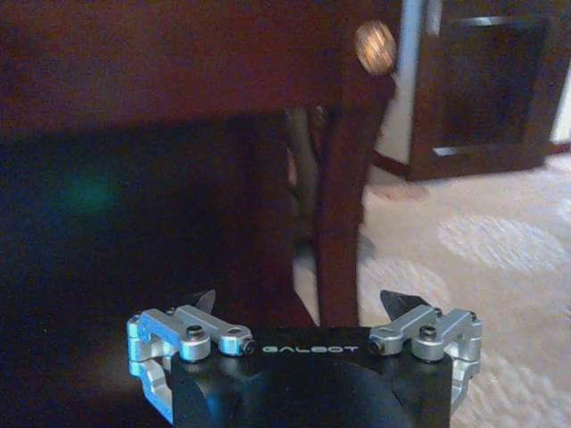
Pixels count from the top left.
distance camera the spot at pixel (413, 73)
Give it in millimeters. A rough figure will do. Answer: 1794
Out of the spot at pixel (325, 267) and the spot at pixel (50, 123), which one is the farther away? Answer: spot at pixel (325, 267)
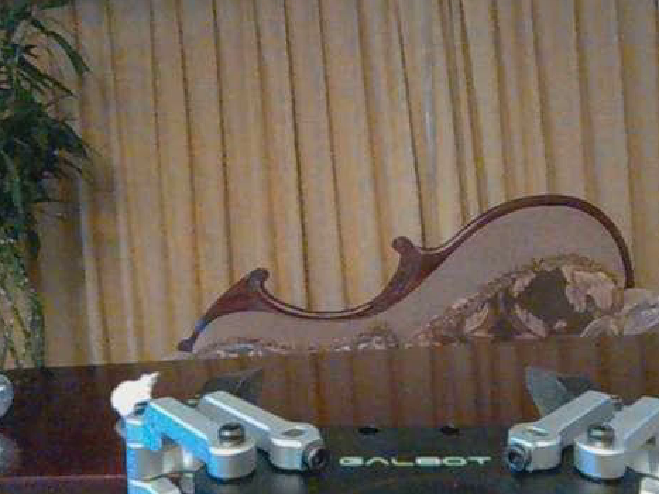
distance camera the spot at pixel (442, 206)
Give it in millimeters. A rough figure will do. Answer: 2527
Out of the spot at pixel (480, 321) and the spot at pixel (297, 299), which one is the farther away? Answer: spot at pixel (297, 299)
